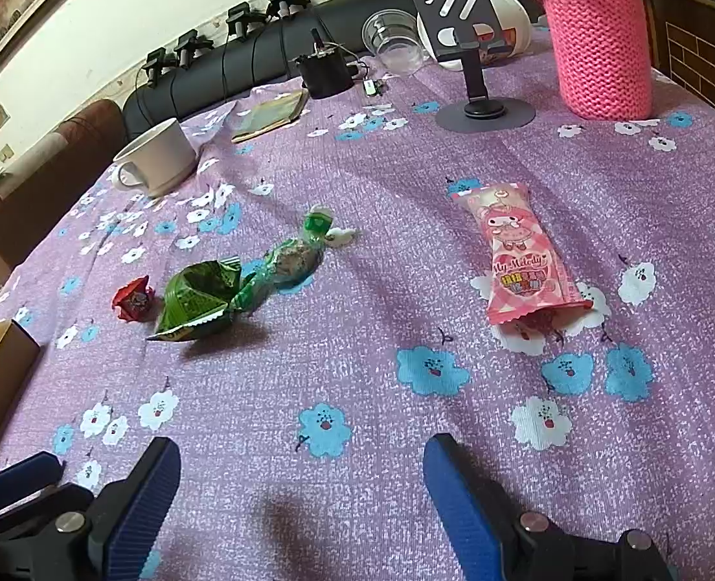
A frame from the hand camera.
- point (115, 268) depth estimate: 11.8 in.
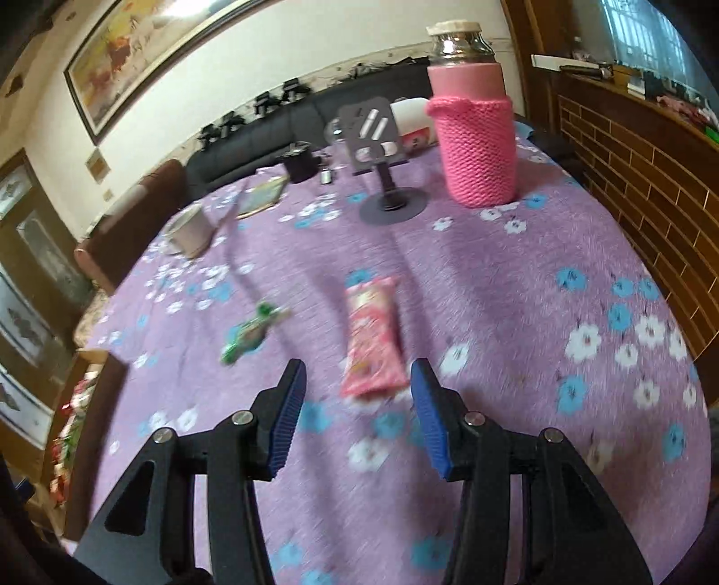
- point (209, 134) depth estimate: 51.8 in.
